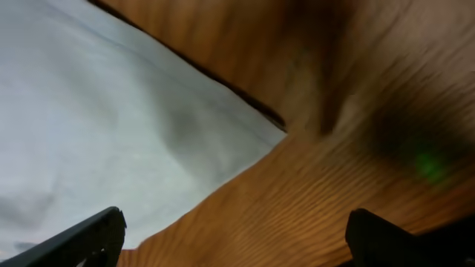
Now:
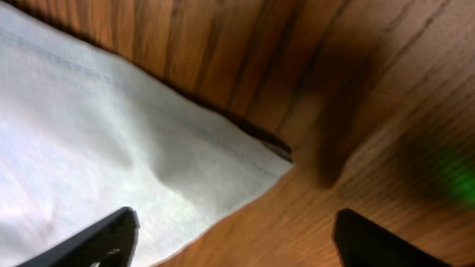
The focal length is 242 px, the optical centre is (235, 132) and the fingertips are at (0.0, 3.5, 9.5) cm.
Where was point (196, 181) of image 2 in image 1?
[198, 151]
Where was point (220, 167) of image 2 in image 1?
[221, 137]
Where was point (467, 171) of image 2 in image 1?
[423, 142]
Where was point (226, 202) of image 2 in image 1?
[225, 172]
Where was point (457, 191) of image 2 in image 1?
[416, 161]
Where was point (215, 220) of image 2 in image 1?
[212, 190]
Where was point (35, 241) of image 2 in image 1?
[33, 213]
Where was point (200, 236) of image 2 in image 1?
[196, 207]
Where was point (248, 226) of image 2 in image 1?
[240, 197]
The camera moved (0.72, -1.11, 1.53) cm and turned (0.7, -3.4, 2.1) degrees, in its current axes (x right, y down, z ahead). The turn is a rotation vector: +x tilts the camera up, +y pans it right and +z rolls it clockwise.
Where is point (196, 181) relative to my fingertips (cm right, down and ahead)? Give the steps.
Same point in image 1: (198, 151)
Lens distortion: small
Without the rotation = (198, 151) rotated by (-0.7, 3.4, -2.1) degrees = (213, 155)
Shift in y = 155 − 181 = -26 px
Pixels from centre = 155 − 132 = 23 px
Depth = (focal length × move down − pixels from centre × move ahead) ÷ shift = (242 × (-1.11) − 23 × 1.53) ÷ (-26) = (-268.62 − 35.19) ÷ (-26) = -303.81 ÷ (-26) = 11.7 cm
Right of the camera = (x − centre x) × depth ÷ focal length = (196 − 235) × 11.7 ÷ 242 = -1.9 cm
Down from the camera = (y − centre y) × depth ÷ focal length = (181 − 132) × 11.7 ÷ 242 = 2.4 cm
From the fingertips = (right, down, depth) − fingertips = (-1.9, 2.4, 11.7) − (0.0, 3.5, 9.5) = (-1.9, -1.1, 2.2) cm
Is that point where the fingertips would close? no
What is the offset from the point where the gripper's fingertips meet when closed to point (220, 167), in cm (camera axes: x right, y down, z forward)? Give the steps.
Same point in image 1: (221, 137)
Lens distortion: small
Without the rotation = (221, 137) rotated by (-0.7, 3.4, -2.1) degrees = (236, 140)
Shift in y = 140 − 167 = -27 px
Pixels from centre = 140 − 132 = 8 px
Depth = (focal length × move down − pixels from centre × move ahead) ÷ shift = (242 × (-1.11) − 8 × 1.53) ÷ (-27) = (-268.62 − 12.24) ÷ (-27) = -280.86 ÷ (-27) = 10.4 cm
Right of the camera = (x − centre x) × depth ÷ focal length = (220 − 235) × 10.4 ÷ 242 = -0.6 cm
Down from the camera = (y − centre y) × depth ÷ focal length = (167 − 132) × 10.4 ÷ 242 = 1.5 cm
From the fingertips = (right, down, depth) − fingertips = (-0.6, 1.5, 10.4) − (0.0, 3.5, 9.5) = (-0.6, -2.0, 0.9) cm
Is that point where the fingertips would close? no
